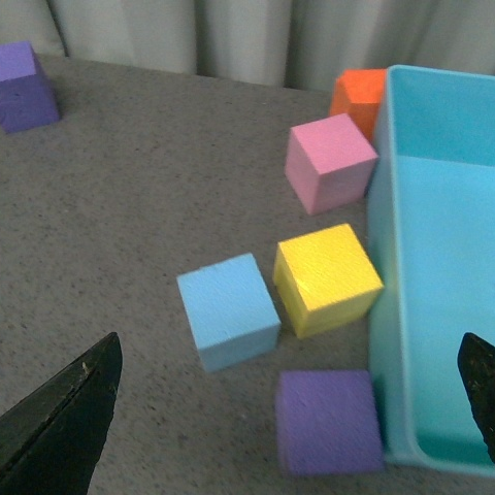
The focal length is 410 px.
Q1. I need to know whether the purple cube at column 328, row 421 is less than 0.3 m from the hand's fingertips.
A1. Yep.

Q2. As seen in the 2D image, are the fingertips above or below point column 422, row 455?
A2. Above.

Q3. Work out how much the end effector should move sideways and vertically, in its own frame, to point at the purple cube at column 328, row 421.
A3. Right: 0.040 m, down: 0.143 m.

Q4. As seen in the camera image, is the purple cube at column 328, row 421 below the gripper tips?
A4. Yep.

